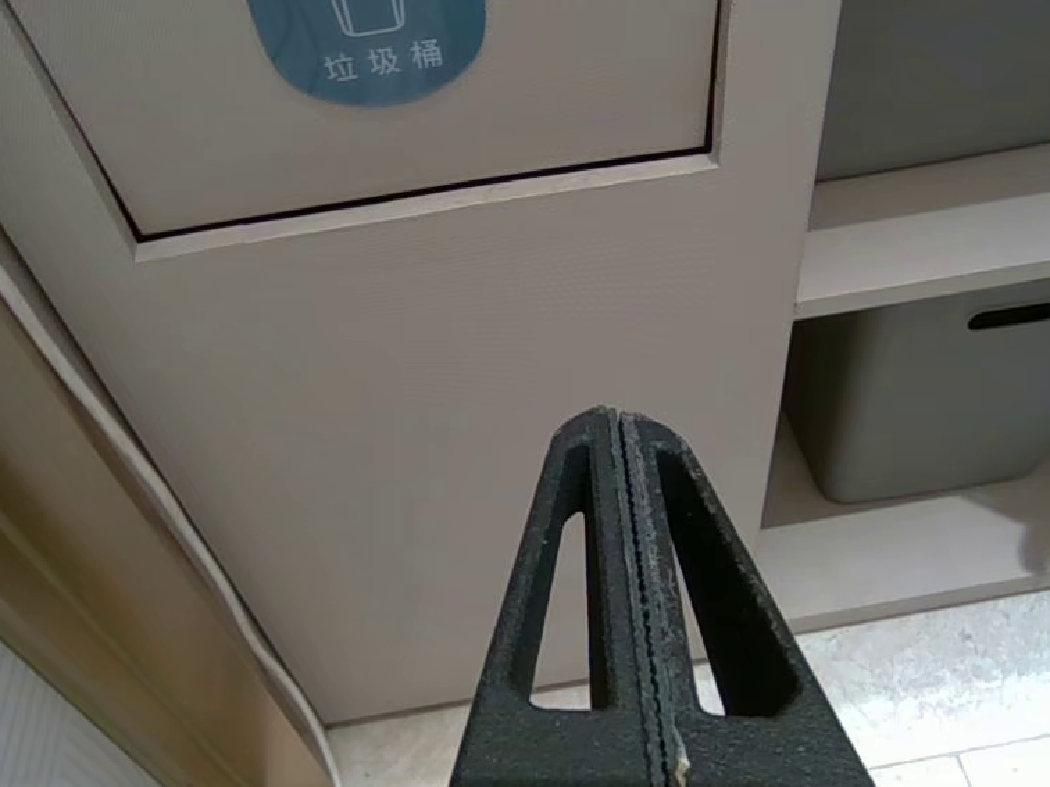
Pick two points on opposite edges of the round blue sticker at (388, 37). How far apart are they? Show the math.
Physical size ≈ 10.0 cm
Edges: (260, 37), (482, 37)
Size in pixels = 482 − 260 = 222 px
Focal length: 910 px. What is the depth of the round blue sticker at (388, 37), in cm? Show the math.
Distance from the camera = focal length × physical size ÷ size in pixels = 910 × 10.0 ÷ 222 = 41.0 cm
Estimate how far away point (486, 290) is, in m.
0.517
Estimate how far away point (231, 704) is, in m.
0.765
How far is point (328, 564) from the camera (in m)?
0.697
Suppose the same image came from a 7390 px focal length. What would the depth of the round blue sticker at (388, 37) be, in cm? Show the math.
Distance from the camera = focal length × physical size ÷ size in pixels = 7390 × 10.0 ÷ 222 = 332.9 cm
